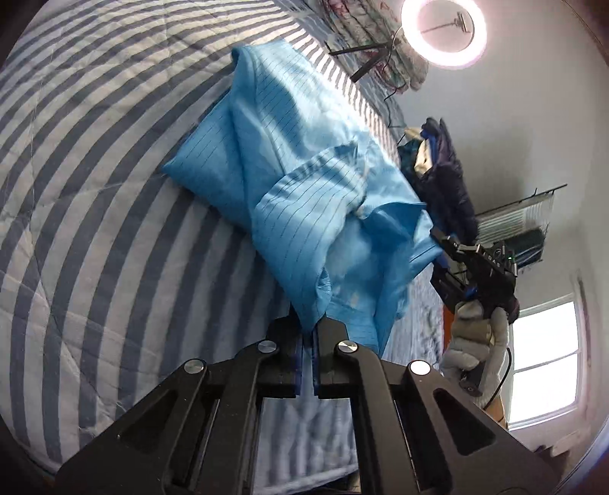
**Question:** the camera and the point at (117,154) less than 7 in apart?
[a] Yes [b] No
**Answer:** a

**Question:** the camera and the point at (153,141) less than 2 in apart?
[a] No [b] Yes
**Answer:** a

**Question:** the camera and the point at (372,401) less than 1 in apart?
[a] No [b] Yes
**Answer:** a

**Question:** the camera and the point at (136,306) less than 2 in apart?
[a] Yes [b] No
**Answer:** b

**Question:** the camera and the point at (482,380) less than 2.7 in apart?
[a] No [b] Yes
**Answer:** a

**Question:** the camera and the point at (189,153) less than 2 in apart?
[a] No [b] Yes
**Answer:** a

